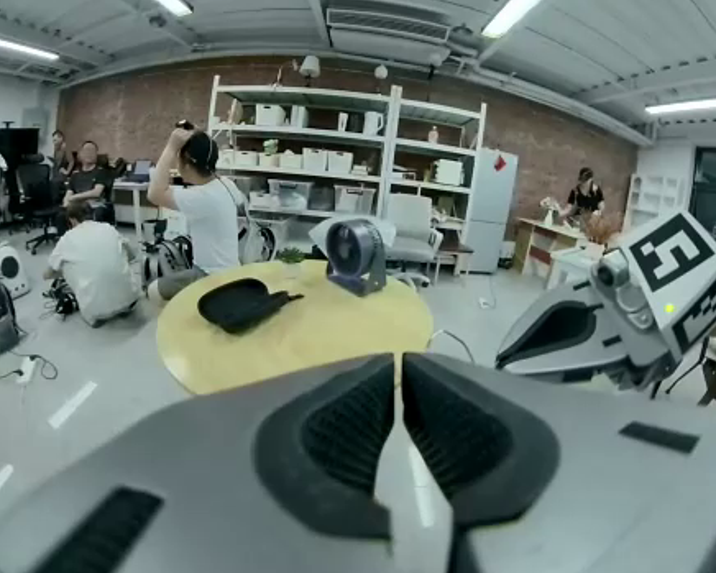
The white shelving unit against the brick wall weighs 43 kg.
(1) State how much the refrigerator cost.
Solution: Can't tell from the photo
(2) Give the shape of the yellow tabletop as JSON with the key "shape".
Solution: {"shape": "round"}
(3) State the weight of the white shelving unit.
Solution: 43 kg
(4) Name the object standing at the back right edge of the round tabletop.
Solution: A small fan
(5) Farther one, the table at (312, 339) or the spot at (306, 50)?
Solution: The spot at (306, 50)
(6) Is the spot at (432, 291) more in the foreground than the spot at (623, 194)?
Solution: Yes
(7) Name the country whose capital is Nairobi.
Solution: Kenya
(8) What distance is the point at (240, 302) from the camera at? Roughly is fine.
Solution: 0.5 m
